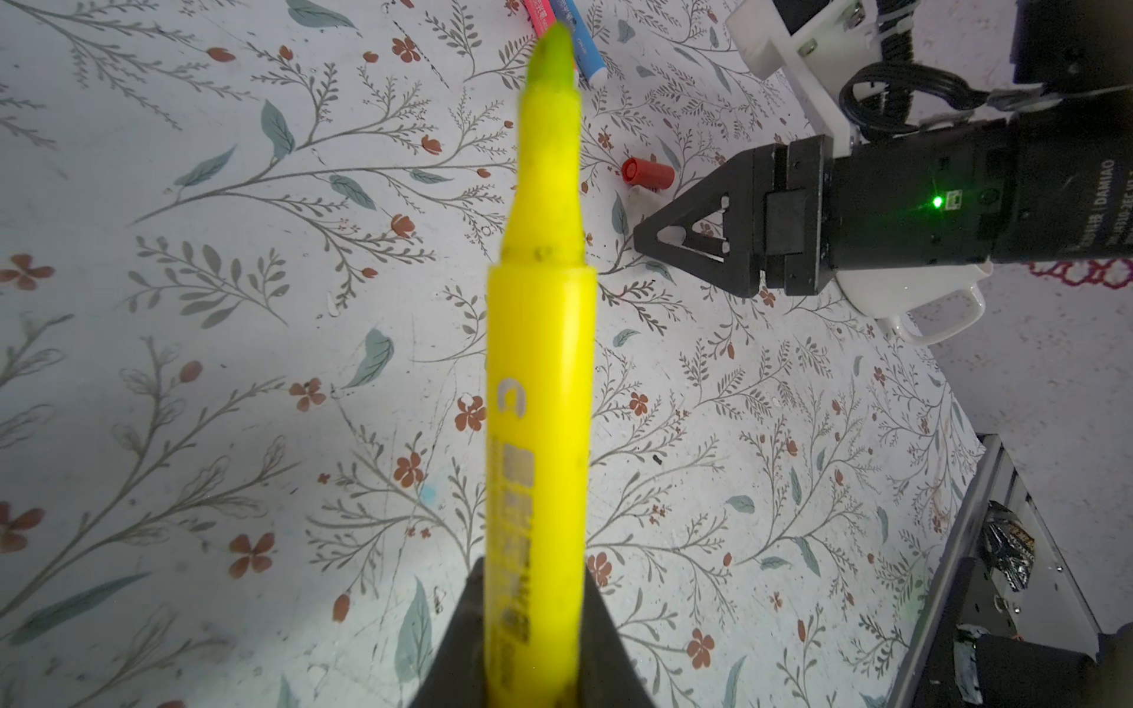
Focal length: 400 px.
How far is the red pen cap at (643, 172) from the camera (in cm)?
30.9
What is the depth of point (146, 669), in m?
0.120
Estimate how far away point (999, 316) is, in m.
0.451
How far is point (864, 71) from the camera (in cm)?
17.7
